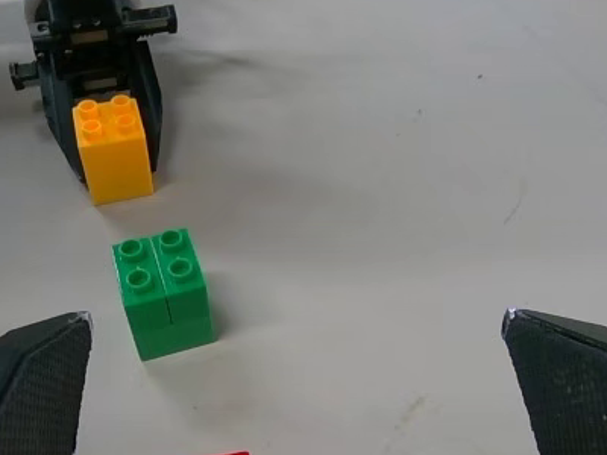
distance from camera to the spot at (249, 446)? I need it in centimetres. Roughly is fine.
21 cm.
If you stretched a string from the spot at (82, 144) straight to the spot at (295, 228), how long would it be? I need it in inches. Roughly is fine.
4 in.
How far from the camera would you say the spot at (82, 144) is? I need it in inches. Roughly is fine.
10 in.
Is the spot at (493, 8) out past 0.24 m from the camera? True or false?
True.
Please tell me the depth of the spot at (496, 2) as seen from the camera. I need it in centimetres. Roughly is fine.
45 cm.
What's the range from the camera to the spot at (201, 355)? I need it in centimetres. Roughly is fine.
23 cm.
